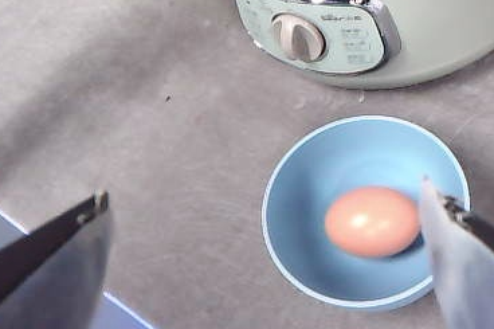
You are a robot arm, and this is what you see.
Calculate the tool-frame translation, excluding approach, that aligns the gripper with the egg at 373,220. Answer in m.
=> Right: 0.060 m; down: 0.126 m
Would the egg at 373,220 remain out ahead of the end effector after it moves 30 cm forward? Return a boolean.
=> False
